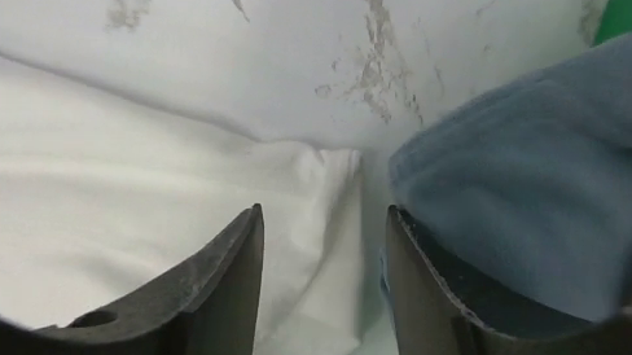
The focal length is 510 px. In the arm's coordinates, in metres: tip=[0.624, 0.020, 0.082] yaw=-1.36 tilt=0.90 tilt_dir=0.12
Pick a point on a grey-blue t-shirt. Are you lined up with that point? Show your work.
Grey-blue t-shirt: pixel (553, 178)
Going straight down, the gripper lands at: (308, 207)
Error right in the image ≈ 0.058 m
Error up in the image ≈ 0.013 m
Image right, in the arm's axes = (cos(yaw), sin(yaw)) = (cos(-1.36), sin(-1.36)) = (0.209, -0.978)
Image up, in the arm's axes = (-sin(yaw), cos(yaw)) = (0.978, 0.209)
Move = error right × image right + error up × image up = 0.058 × (0.209, -0.978) + 0.013 × (0.978, 0.209) = (0.025, -0.054) m
Target = tip + move = (0.624, 0.020) + (0.025, -0.054) = (0.649, -0.034) m
Distance to move = √(0.025² + (-0.054)²) = 0.060 m
Lined up (within 0.02 m)? 0.060 ≥ 0.02, so no
